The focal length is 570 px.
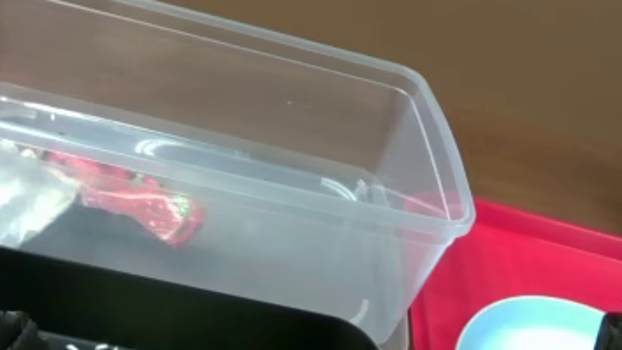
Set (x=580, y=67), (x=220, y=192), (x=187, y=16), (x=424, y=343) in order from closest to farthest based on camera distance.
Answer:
(x=220, y=192)
(x=424, y=343)
(x=187, y=16)
(x=580, y=67)

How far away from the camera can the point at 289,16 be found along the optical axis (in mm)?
582

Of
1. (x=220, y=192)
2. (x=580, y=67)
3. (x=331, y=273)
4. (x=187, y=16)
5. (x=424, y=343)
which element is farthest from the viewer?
(x=580, y=67)

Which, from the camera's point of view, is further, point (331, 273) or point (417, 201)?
point (417, 201)

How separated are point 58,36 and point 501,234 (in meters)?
0.358

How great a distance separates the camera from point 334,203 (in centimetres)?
24.9

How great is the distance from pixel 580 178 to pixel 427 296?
11.79 inches

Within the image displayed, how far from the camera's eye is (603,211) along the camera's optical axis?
530 mm

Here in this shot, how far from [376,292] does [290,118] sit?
17.5 cm

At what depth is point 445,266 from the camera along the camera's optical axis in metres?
0.398

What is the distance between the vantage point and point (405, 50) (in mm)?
601

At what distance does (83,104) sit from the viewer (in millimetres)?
419

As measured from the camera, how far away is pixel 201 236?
0.264 meters

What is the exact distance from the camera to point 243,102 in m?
0.417

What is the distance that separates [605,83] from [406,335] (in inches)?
17.88

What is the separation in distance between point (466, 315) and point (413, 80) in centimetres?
15.8

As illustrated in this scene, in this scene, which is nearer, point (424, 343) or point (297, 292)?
point (297, 292)

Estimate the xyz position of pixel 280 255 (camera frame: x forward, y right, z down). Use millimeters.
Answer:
(269, -14, 37)

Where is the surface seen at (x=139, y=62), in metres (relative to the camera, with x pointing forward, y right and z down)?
(0.400, -0.121, -0.080)

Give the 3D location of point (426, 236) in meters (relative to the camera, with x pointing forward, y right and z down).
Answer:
(0.259, 0.052, 0.028)

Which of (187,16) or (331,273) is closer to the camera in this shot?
(331,273)

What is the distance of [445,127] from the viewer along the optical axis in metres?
0.331

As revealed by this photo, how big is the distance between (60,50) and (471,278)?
32.6 cm
